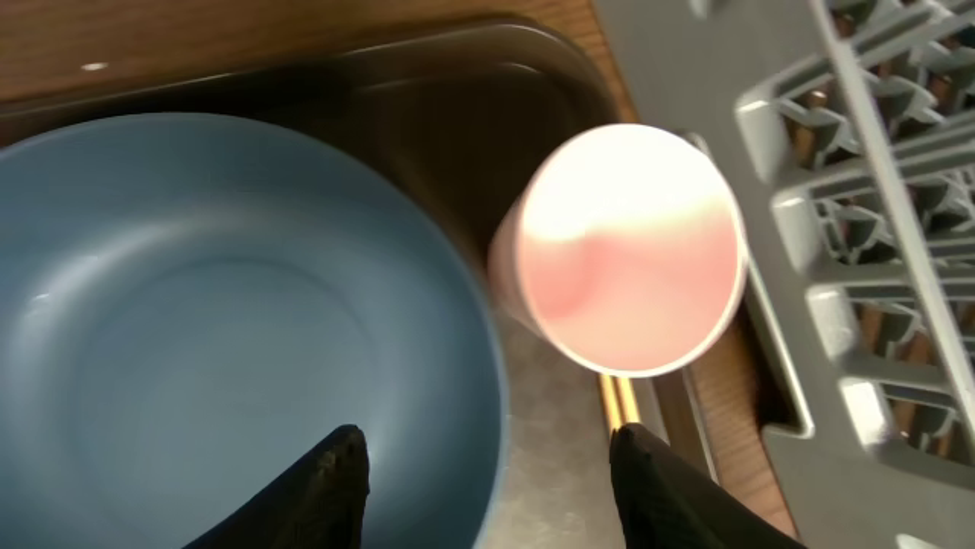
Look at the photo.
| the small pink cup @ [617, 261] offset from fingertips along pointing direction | 11.8 centimetres |
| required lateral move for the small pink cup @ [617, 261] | Right |
